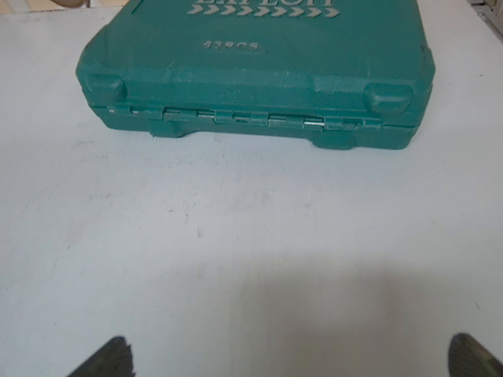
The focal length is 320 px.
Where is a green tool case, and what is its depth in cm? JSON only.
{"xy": [297, 56], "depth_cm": 21.2}
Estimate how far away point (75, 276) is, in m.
0.185
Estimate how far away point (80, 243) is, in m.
0.198
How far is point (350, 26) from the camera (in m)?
0.232
